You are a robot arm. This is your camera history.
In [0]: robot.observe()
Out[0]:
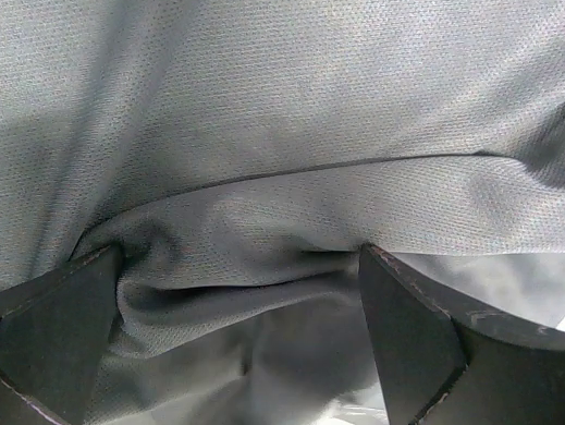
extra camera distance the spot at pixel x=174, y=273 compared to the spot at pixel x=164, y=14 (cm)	3.5
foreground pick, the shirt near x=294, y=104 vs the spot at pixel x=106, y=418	shirt near x=294, y=104
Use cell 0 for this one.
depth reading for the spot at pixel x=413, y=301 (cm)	10.0
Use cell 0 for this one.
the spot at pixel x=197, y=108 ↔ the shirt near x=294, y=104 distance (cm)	3.2
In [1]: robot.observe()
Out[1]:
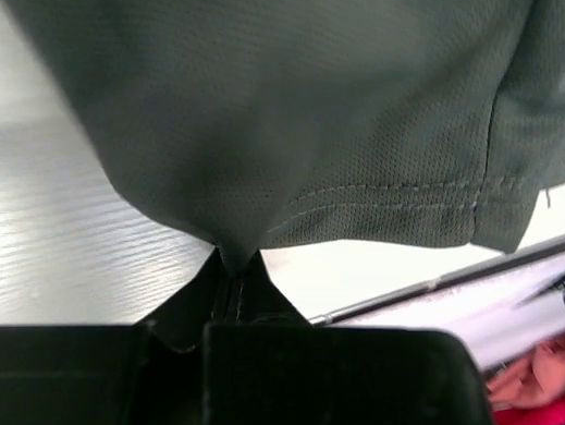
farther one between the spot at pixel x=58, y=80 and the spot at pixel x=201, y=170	spot at pixel x=201, y=170
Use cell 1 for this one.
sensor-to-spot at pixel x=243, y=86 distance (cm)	9.2
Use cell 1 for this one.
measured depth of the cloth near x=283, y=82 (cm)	9.5
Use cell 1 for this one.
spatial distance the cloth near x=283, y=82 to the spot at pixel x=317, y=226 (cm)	6.2
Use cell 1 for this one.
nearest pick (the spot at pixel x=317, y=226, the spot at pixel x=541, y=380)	spot at pixel x=317, y=226
